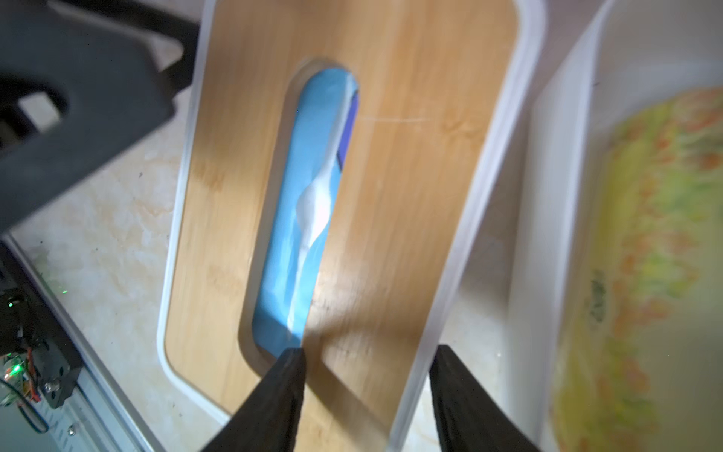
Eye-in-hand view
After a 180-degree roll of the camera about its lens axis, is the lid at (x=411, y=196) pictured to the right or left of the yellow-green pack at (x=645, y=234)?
right
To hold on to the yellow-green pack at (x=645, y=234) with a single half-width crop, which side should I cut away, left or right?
left
